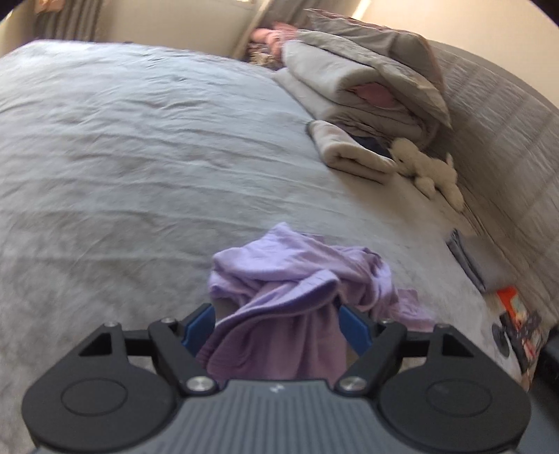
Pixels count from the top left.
Q: Compute the depth of the crumpled lilac garment at column 297, row 279 in camera coordinates.
A: 18.9 centimetres
Q: what depth is the spot at pixel column 354, row 208 at
A: 43.3 centimetres
Q: How far from the camera would you say the spot at pixel column 97, row 358 is?
A: 6.0 centimetres
Q: distance camera the white plush toy at column 430, row 171
A: 66.7 centimetres
Q: Where along the depth axis is the grey bed sheet at column 122, row 157, counting from the camera?
A: 28.5 centimetres
